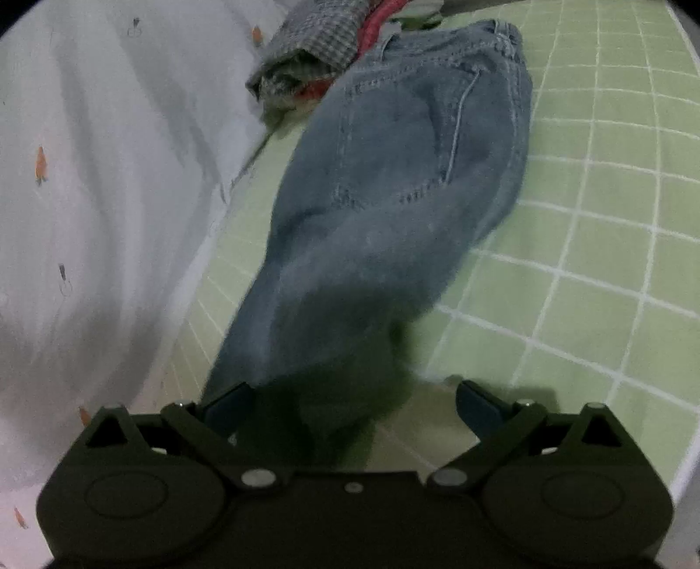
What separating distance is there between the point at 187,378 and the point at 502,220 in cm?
37.1

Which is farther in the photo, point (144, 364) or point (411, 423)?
point (144, 364)

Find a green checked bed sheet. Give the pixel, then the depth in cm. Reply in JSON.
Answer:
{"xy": [612, 219], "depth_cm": 12.1}

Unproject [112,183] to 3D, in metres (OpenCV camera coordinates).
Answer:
(-0.395, -0.193, 0.394)

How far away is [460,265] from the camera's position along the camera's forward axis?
17.1 cm

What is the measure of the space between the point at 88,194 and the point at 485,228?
551mm

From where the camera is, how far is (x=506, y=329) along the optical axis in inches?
5.57

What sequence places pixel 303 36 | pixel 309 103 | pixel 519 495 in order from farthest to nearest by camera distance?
pixel 309 103, pixel 303 36, pixel 519 495

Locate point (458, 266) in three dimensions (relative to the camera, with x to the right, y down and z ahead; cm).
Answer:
(5.5, -1.9, 17.0)

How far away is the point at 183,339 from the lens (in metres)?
0.418

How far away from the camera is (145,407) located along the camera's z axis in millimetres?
443

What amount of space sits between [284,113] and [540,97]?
1.693ft

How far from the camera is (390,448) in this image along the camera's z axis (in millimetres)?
155

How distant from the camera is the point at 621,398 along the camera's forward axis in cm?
9.4

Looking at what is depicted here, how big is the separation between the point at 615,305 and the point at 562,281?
0.096 ft

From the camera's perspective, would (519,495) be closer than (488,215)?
Yes

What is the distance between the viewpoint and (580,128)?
0.489 ft

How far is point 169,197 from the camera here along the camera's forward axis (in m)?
0.469
